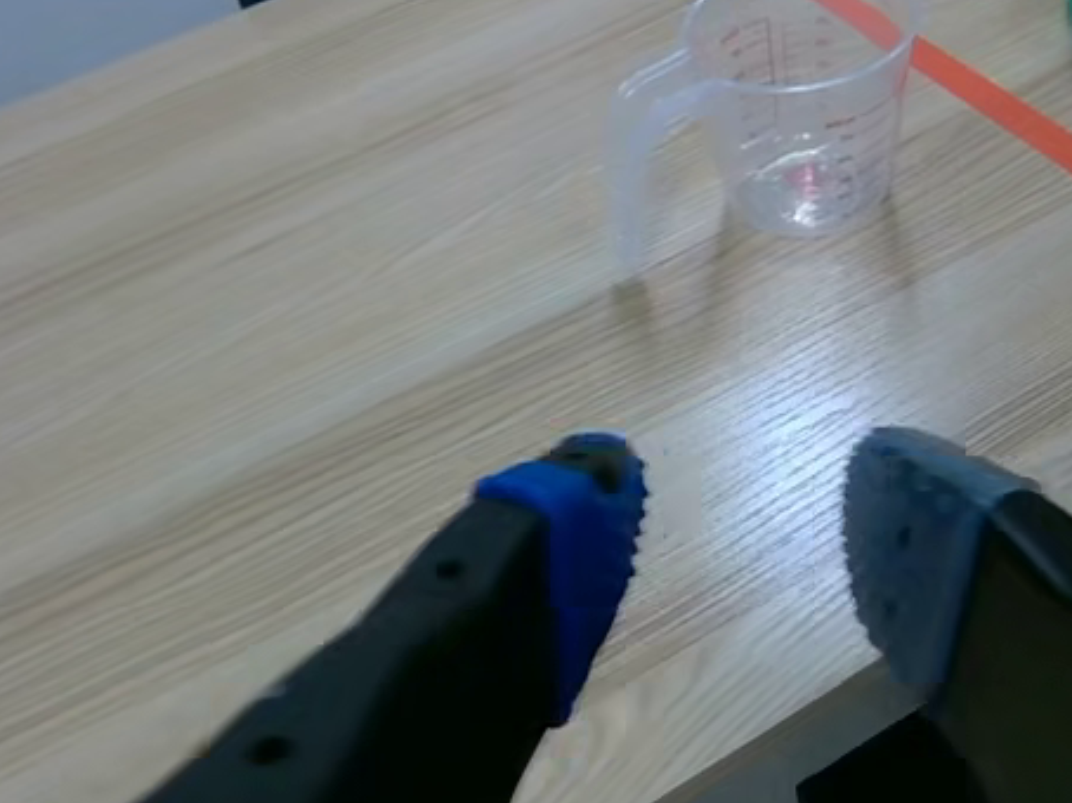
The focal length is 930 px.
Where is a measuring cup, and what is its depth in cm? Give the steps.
Location: (792, 88)
Edges: (612, 133), (902, 78)
Apparent size = sqrt((902 - 612)^2 + (133 - 78)^2) = 295 px
Physical size: about 11.1 cm
Depth = focal length * physical size / apparent size = 930 * 11.1 / 295 = 35.0 cm
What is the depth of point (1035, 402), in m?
0.339
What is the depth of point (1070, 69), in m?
0.449
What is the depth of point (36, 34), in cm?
77.7
